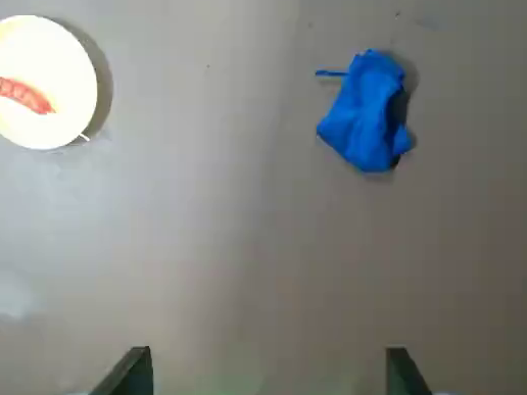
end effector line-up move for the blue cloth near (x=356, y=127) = right: 9.6 cm, up: 12.8 cm
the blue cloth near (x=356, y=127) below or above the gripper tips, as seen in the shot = above
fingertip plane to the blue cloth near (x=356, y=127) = 42.0 cm
